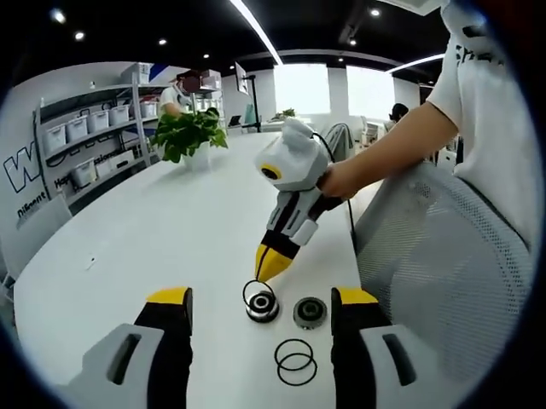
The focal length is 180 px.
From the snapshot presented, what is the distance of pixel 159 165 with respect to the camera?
3.388ft

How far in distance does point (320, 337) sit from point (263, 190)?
16.89 inches

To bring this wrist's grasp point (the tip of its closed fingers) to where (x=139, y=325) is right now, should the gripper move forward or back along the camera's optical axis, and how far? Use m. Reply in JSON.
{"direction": "back", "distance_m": 0.064}

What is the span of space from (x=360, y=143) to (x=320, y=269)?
5478mm

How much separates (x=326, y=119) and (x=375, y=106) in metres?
1.70

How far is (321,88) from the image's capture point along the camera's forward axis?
14.334ft

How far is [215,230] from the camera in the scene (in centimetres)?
38.1

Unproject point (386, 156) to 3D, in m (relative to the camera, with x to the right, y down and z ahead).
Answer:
(0.176, -0.078, 0.224)

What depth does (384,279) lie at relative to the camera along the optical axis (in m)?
0.21

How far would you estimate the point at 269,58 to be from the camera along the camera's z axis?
4.15 metres

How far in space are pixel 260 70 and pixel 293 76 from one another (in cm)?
104.9

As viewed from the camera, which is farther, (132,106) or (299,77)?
(299,77)

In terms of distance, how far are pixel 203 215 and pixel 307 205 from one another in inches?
12.46

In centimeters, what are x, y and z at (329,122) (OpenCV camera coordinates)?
(183.9, -260.3, 485.4)

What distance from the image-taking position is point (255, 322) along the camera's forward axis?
0.653 feet

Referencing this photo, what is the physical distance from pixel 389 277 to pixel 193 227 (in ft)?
1.32

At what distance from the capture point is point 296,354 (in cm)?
15.6

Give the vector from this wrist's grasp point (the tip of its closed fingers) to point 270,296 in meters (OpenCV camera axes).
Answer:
(-0.001, 0.057, 0.101)

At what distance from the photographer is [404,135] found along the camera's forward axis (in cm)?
20.6

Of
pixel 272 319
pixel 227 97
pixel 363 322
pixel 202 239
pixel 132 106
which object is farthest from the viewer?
pixel 227 97

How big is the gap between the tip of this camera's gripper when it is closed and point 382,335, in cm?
7.9

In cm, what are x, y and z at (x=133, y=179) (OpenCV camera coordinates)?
(-81.1, -16.9, 84.9)

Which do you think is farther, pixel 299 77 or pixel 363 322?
pixel 299 77

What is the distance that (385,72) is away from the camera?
11.348 ft

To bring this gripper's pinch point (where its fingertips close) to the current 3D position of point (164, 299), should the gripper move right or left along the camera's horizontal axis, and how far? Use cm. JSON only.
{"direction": "left", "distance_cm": 6.1}

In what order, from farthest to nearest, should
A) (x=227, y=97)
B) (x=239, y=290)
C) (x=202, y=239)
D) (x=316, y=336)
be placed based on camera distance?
(x=227, y=97) > (x=202, y=239) > (x=239, y=290) > (x=316, y=336)

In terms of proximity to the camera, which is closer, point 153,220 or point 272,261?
point 272,261
